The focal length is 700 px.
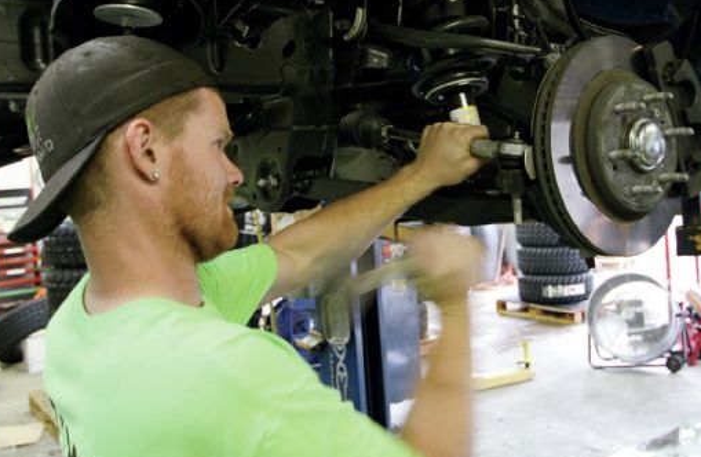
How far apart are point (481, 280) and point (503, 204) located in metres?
0.53

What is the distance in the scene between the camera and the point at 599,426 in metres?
3.85

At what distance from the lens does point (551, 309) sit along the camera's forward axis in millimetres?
6445

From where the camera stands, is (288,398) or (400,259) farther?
(400,259)

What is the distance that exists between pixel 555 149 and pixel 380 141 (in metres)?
0.44

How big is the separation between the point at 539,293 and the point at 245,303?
5597 millimetres

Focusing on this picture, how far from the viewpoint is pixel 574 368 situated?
4965 mm

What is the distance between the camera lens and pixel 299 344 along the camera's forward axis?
3906 mm

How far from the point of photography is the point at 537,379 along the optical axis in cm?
479

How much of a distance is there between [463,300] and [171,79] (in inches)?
20.5

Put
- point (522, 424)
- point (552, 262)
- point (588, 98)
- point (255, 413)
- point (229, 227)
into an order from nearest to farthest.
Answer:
1. point (255, 413)
2. point (229, 227)
3. point (588, 98)
4. point (522, 424)
5. point (552, 262)

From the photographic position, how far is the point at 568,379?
4716 millimetres

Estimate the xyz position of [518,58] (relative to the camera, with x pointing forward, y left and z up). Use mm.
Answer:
(1431, -350, 354)

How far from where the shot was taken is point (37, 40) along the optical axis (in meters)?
1.49

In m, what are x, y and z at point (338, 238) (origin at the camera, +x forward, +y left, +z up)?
(1.52, 0.03, -0.02)

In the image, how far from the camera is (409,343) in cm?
401

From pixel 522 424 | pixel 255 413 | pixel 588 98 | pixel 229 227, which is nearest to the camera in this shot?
pixel 255 413

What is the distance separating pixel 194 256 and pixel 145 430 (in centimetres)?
28

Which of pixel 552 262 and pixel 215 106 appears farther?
pixel 552 262

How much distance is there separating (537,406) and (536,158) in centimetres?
328

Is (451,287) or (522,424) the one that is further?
(522,424)

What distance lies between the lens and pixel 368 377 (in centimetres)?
339

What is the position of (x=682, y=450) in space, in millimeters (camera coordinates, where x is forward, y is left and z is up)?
(3427, -1633, -1093)
